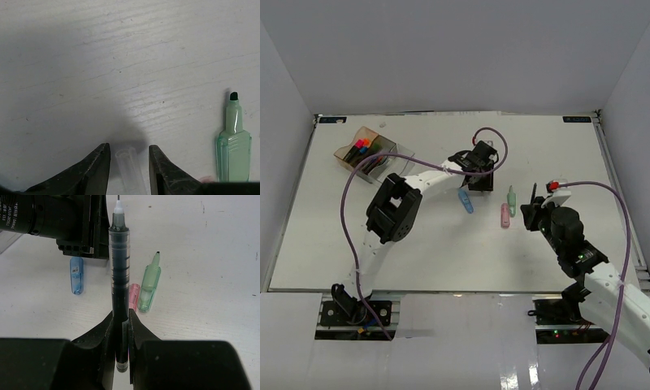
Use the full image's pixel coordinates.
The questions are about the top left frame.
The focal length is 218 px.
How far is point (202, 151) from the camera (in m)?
0.173
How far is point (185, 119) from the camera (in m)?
0.160
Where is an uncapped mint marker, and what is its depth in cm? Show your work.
Location: (233, 147)
Edge pixels: (216, 136), (250, 136)
Size in pixels = 250 - 216 = 34 px
Actual size ≈ 2.6 cm
Depth = focal length · actual size / size in pixels = 218 · 2.6 / 34 = 16.7 cm
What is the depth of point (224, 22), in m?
0.144
